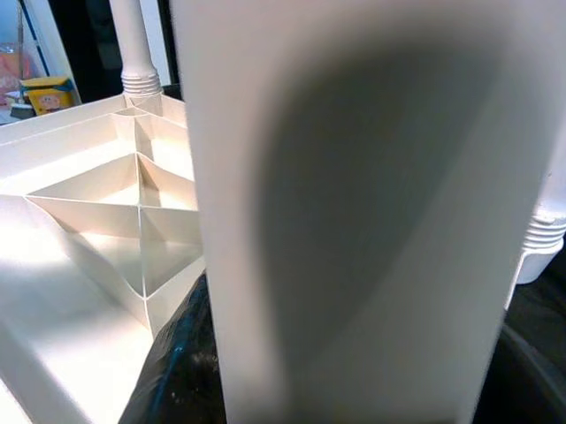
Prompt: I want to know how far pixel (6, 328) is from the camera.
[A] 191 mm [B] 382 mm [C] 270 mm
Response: [A] 191 mm

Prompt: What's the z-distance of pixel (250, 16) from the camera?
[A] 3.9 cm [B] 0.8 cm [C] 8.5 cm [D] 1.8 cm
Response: [A] 3.9 cm

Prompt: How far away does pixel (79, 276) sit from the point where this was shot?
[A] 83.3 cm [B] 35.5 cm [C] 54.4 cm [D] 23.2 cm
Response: [D] 23.2 cm

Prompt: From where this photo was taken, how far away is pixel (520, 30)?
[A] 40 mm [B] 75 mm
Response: [A] 40 mm

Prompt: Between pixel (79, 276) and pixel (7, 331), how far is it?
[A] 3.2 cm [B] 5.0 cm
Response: [B] 5.0 cm

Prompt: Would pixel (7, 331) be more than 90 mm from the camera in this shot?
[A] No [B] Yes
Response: [B] Yes

